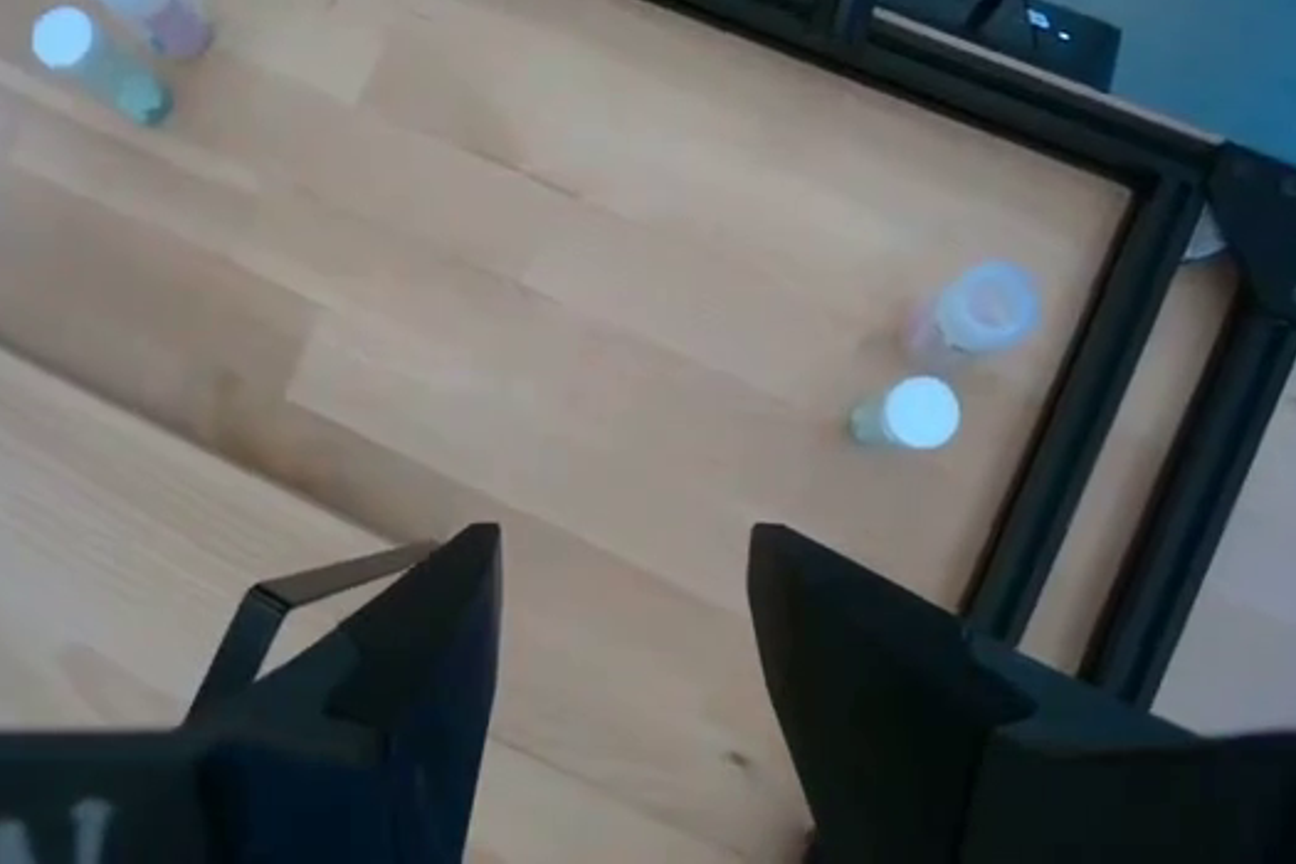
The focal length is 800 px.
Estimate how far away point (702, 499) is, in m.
0.356
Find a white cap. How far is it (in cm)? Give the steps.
Location: (65, 28)
Opposite edges: (33, 37), (95, 37)
Size in the image = 95 - 33 = 62 px
Actual size ≈ 2.7 cm
Distance from the camera = focal length * actual size / size in the image = 800 * 2.7 / 62 = 34.8 cm
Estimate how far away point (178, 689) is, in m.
0.322
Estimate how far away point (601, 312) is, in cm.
36.6
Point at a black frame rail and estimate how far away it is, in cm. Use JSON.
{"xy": [1284, 211], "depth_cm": 31.8}
